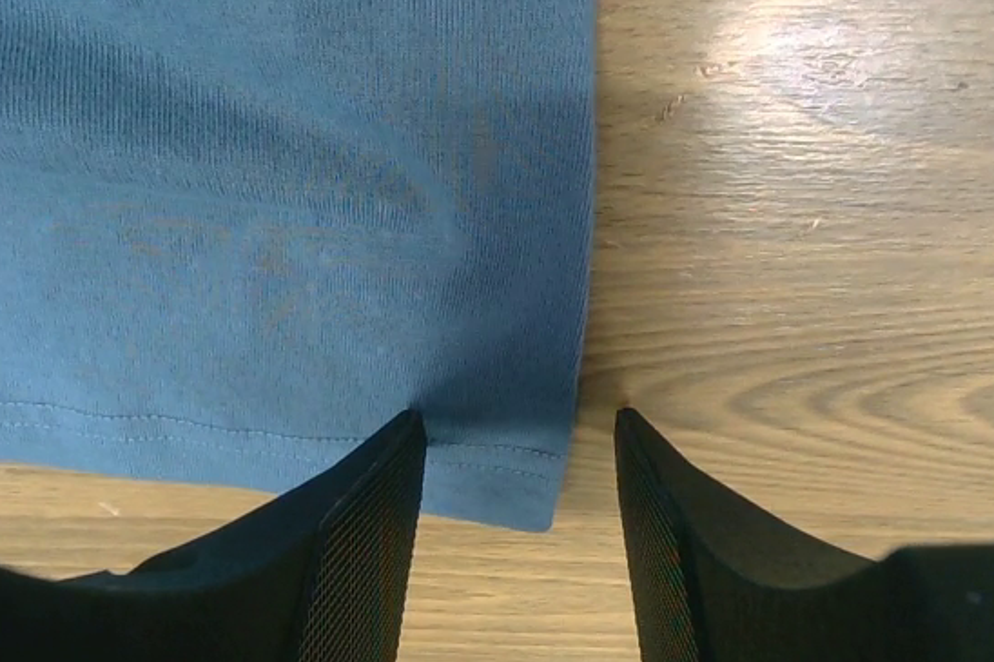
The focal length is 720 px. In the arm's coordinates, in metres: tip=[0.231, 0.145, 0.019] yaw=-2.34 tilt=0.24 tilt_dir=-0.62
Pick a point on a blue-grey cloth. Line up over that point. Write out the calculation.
Blue-grey cloth: pixel (274, 129)
Where the gripper would land: (517, 422)
Offset right in the image ≈ -0.035 m
Offset up in the image ≈ 0.064 m
Image right, in the arm's axes = (cos(yaw), sin(yaw)) = (cos(-2.34), sin(-2.34)) = (-0.696, -0.718)
Image up, in the arm's axes = (-sin(yaw), cos(yaw)) = (0.718, -0.696)
Move = offset right × image right + offset up × image up = -0.035 × (-0.696, -0.718) + 0.064 × (0.718, -0.696) = (0.070, -0.019) m
Goal = tip + move = (0.231, 0.145) + (0.070, -0.019) = (0.301, 0.126) m
Length of the move = √(0.070² + (-0.019)²) = 0.073 m
Lined up already (within 0.02 m)? 0.073 ≥ 0.02, so no
